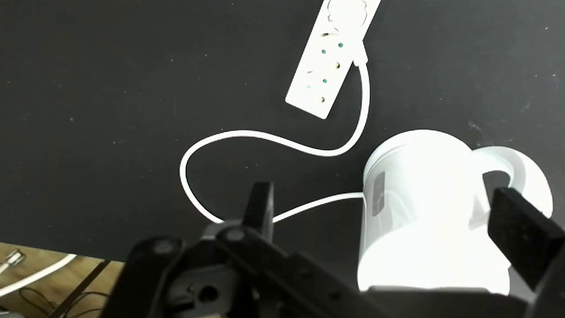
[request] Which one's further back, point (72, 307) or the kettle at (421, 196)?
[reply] point (72, 307)
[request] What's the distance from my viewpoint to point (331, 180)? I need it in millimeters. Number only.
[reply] 520
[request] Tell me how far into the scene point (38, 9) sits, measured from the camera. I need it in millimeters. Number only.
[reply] 508
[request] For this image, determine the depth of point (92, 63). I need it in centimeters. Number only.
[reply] 52.6
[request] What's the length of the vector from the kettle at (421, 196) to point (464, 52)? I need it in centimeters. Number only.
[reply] 16.9
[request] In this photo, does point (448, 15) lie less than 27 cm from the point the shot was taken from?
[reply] No.
